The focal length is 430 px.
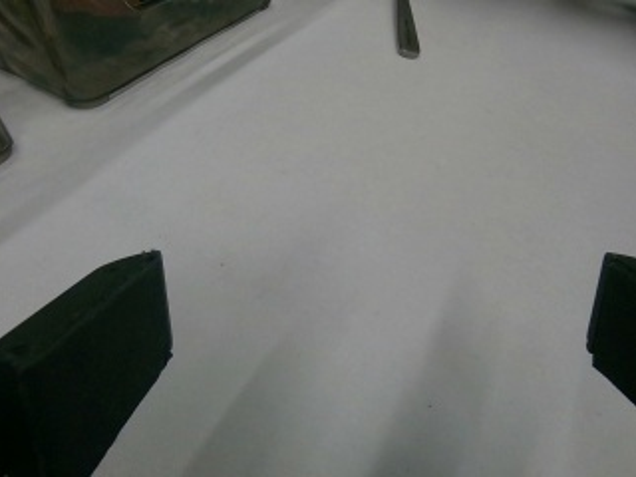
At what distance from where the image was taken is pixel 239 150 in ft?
0.613

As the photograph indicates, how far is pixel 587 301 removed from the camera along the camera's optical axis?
154 mm

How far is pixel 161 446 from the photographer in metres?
0.113

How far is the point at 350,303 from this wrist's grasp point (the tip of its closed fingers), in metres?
0.037

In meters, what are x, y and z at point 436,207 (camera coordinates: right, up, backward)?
(0.049, 0.013, -0.177)

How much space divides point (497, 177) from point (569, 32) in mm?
191

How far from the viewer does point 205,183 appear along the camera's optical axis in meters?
0.173

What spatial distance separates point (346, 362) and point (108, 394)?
0.076m

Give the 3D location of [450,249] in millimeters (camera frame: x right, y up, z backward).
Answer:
(51, -4, -164)

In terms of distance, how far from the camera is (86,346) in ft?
0.213

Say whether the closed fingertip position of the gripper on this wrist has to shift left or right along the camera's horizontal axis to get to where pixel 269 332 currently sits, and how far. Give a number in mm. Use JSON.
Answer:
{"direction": "left", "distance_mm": 31}

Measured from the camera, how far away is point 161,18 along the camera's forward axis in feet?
0.669

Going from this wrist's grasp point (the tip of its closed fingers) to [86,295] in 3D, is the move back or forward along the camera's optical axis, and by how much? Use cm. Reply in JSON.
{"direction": "back", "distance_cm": 4.1}

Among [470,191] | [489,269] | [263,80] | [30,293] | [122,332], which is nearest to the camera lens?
[122,332]

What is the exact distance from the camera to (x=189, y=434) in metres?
0.115

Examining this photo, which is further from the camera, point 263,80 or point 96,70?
point 263,80

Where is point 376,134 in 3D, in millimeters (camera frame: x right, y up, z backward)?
(28, 49, -203)

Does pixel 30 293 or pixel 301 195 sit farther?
pixel 301 195

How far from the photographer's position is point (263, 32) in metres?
0.252

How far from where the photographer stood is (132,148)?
7.15 inches

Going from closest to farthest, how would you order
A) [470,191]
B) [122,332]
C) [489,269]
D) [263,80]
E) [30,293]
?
[122,332], [30,293], [489,269], [470,191], [263,80]

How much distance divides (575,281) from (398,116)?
111 mm

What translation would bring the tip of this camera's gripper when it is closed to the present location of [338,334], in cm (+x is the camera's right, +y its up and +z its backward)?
(-0.9, -2.4, -2.5)

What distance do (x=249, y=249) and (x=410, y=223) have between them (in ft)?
0.209

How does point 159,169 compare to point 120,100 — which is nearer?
point 159,169

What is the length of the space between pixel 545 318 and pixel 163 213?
0.468ft

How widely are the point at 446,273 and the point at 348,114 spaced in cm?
9.7
